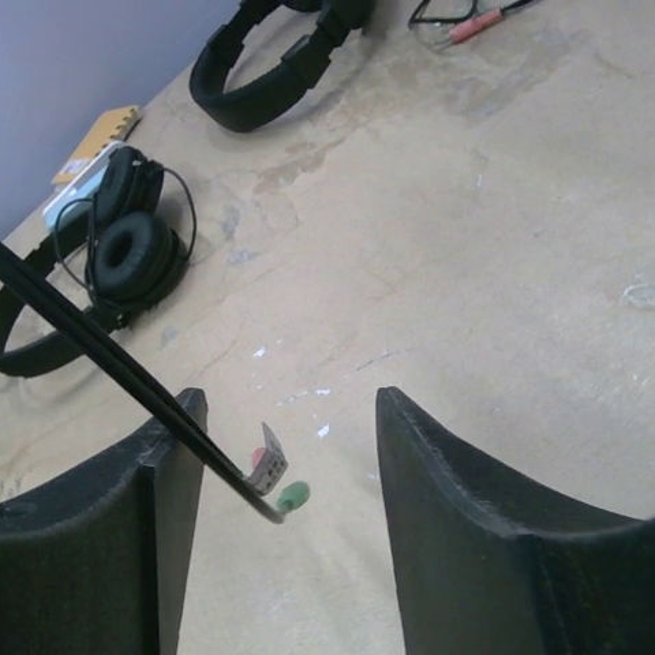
Suppose the robot picks up the round padded earcup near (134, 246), then the headphones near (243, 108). Which way does its hand move between the picks, left or right?
A) right
B) left
A
Suppose this photo were printed on window glass so it reads correctly from indoors. Seen from indoors, is the round padded earcup to the left or right of the headphones?
A) right
B) left
B
